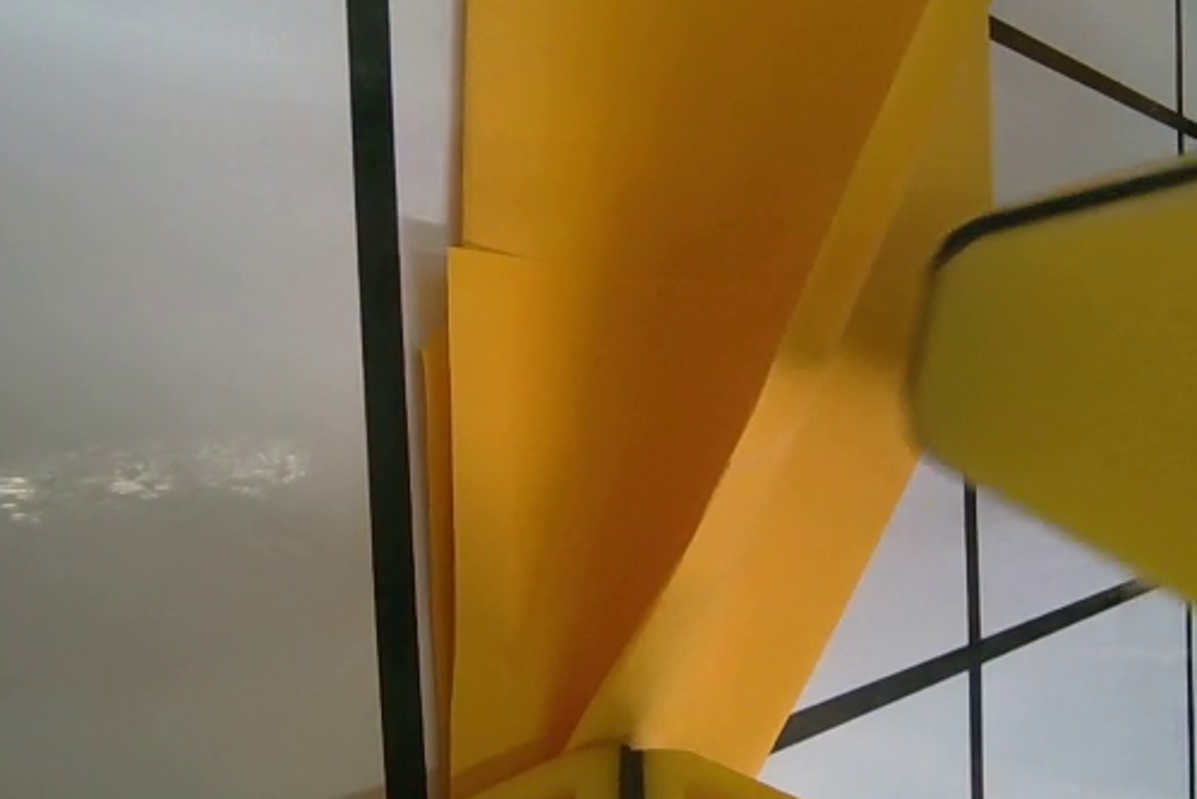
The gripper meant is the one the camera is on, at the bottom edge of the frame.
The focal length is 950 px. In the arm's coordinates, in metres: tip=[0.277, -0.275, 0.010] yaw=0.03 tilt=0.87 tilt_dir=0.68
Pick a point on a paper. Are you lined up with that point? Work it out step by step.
Paper: pixel (646, 231)
Going straight down, the gripper lands at: (599, 785)
Error right in the picture ≈ 0.004 m
Error up in the picture ≈ 0.057 m
Picture right, in the arm's axes = (cos(yaw), sin(yaw)) = (cos(0.03), sin(0.03)) = (1.000, 0.030)
Picture up, in the arm's axes = (-sin(yaw), cos(yaw)) = (-0.030, 1.000)
Move = error right × picture right + error up × picture up = 0.004 × (1.000, 0.030) + 0.057 × (-0.030, 1.000) = (0.002, 0.057) m
New position = tip + move = (0.277, -0.275) + (0.002, 0.057) = (0.279, -0.218) m
Distance to move = √(0.002² + 0.057²) = 0.057 m
Lined up (within 0.02 m)? 0.057 ≥ 0.02, so no
